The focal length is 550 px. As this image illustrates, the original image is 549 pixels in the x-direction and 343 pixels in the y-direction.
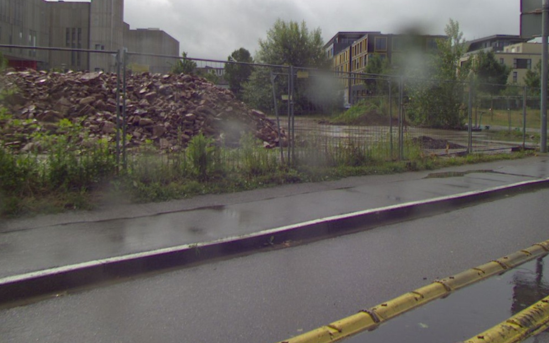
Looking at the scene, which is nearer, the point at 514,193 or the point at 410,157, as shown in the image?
the point at 514,193

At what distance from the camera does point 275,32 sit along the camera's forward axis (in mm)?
50936

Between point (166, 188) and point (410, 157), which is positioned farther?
point (410, 157)

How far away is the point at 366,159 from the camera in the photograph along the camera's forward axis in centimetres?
1170

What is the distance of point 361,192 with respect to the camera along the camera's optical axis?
895 centimetres

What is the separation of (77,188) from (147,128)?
25.1ft

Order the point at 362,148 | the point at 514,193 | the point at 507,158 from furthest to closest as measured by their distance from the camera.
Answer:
the point at 507,158 > the point at 362,148 > the point at 514,193

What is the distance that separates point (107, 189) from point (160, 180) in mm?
892

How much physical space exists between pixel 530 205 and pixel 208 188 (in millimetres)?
5044

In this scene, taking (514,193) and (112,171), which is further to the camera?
(514,193)

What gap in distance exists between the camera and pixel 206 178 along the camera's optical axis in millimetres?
8757

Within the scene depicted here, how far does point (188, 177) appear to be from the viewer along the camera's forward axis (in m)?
8.45

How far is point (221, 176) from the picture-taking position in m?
8.90

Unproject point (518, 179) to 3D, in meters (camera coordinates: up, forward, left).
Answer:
(-0.13, 11.23, -4.82)

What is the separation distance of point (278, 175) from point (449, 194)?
2810 mm

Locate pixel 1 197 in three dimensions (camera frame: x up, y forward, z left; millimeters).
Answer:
(-305, 6653, 3332)

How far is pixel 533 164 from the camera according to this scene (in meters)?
13.9

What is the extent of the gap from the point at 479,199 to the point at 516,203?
2.01 ft

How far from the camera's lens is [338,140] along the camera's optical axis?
36.8 ft

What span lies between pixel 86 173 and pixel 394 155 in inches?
287

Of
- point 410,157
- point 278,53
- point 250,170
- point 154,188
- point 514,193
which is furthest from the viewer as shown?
point 278,53

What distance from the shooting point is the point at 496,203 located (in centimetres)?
921

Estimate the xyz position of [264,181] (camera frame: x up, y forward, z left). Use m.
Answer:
(-0.15, 9.19, 0.18)
